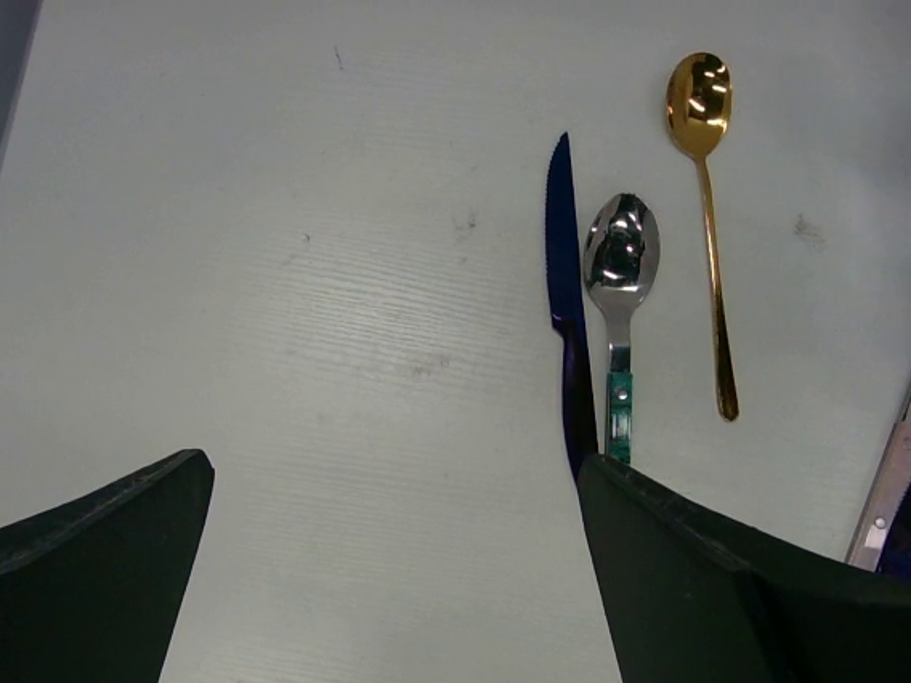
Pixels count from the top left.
Input: Which half of the photo could be discarded by mistake without losing the silver spoon at (621, 249), right or left?
Output: left
Input: Which side of the gold spoon at (700, 92), left or right as the camera sees it, would you poke so that it slides farther from the dark blue knife at (560, 207)?
Output: left
Input: To drag a selection box from the center of the dark blue knife at (560, 207) to the center of the teal handle at (621, 380) in top-origin pixel coordinates, would the y displacement be negative or positive?
Output: positive
Input: If air were blown at the silver spoon at (621, 249) from the photo's middle outward, which way would the silver spoon at (621, 249) be pushed, left or right?
Output: right
